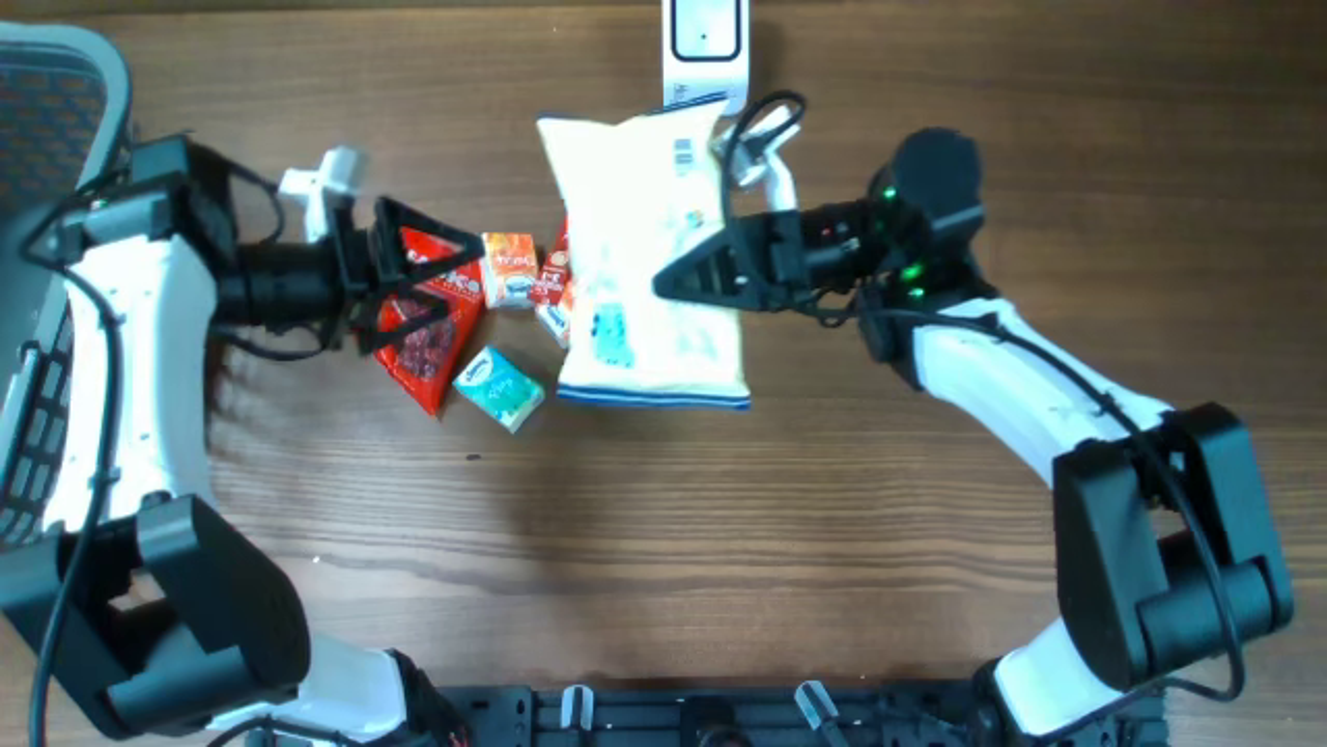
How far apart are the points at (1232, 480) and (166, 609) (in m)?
0.520
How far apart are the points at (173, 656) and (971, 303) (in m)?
0.503
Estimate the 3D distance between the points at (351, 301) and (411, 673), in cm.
28.9
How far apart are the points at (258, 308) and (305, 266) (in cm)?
4.1
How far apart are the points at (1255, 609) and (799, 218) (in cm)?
33.9
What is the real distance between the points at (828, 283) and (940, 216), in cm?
10.7
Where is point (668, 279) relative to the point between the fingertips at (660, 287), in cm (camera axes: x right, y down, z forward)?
0.6, -0.5, -0.7
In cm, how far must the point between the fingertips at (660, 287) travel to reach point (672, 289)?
1.1
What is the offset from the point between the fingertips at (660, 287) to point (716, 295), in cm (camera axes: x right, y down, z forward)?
3.9, 0.7, -0.9
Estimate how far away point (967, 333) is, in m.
0.597
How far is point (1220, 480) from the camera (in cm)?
45.3
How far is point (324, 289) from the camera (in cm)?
64.3
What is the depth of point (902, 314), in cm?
64.0
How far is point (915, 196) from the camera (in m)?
0.590
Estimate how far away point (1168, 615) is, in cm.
45.2
